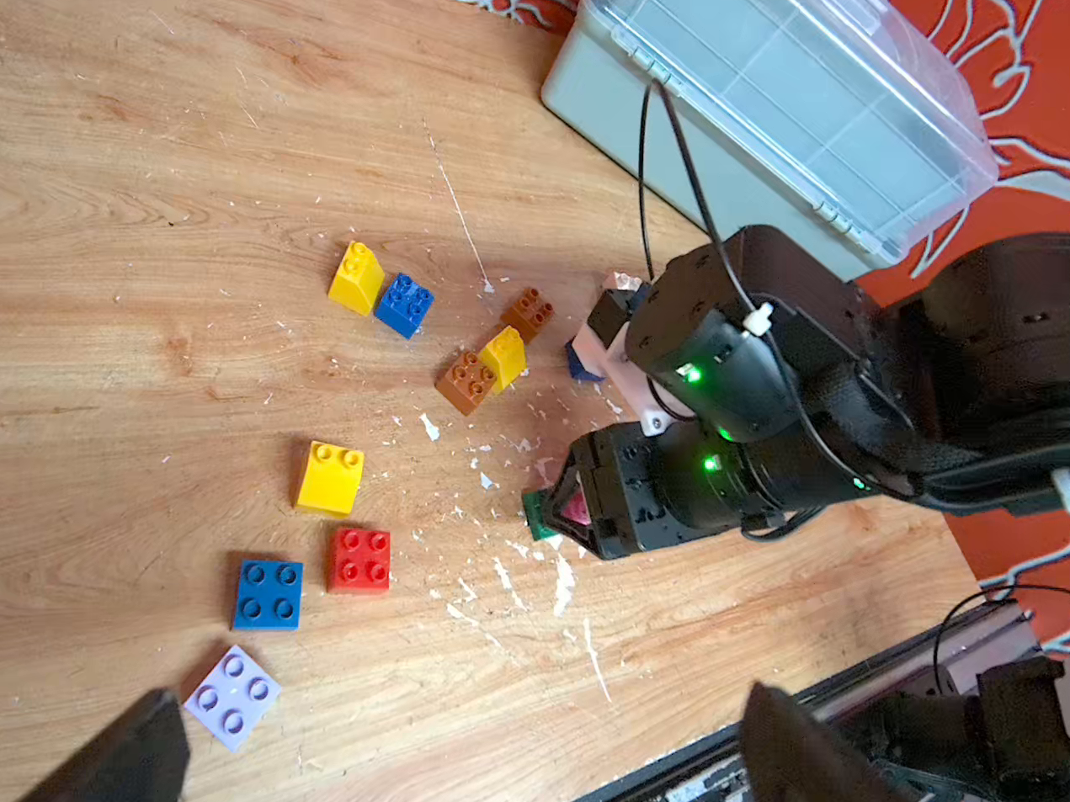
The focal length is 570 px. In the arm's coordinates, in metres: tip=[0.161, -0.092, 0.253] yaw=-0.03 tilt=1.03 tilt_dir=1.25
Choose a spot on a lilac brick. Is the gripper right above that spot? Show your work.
Lilac brick: at (233, 696)
Spot straight below the gripper: (260, 716)
Error right in the image ~ -0.013 m
Error up in the image ~ 0.008 m
Image right, in the arm's axes = (cos(yaw), sin(yaw)) = (cos(-0.03), sin(-0.03)) = (1.000, -0.030)
Image up, in the arm's axes = (-sin(yaw), cos(yaw)) = (0.030, 1.000)
Move = error right * image right + error up * image up = -0.013 * (1.000, -0.030) + 0.008 * (0.030, 1.000) = (-0.013, 0.008) m
Target = tip + move = (0.161, -0.092) + (-0.013, 0.008) = (0.148, -0.084) m
Length of the move = sqrt((-0.013)**2 + 0.008**2) = 0.015 m
Lined up (within 0.02 m)? 0.015 < 0.02, so yes
